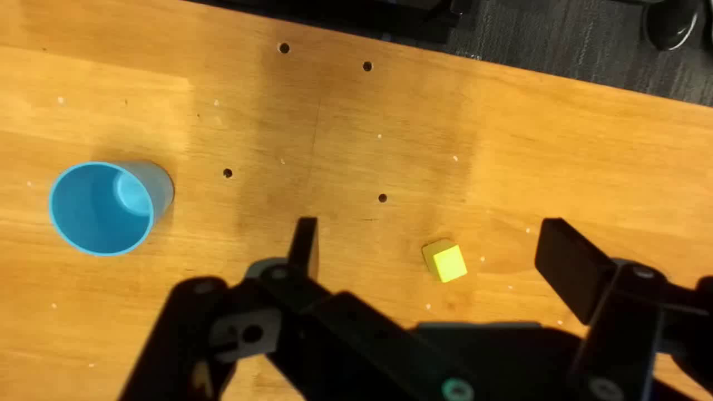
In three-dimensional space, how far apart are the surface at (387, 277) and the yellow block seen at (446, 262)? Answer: 6.7 centimetres.
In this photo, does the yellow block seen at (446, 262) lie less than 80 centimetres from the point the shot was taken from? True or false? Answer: True.
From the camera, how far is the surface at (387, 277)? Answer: 44.9 centimetres.
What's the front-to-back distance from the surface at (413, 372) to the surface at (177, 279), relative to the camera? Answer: 35.9 centimetres.
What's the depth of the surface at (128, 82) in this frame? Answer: 38.8 centimetres.
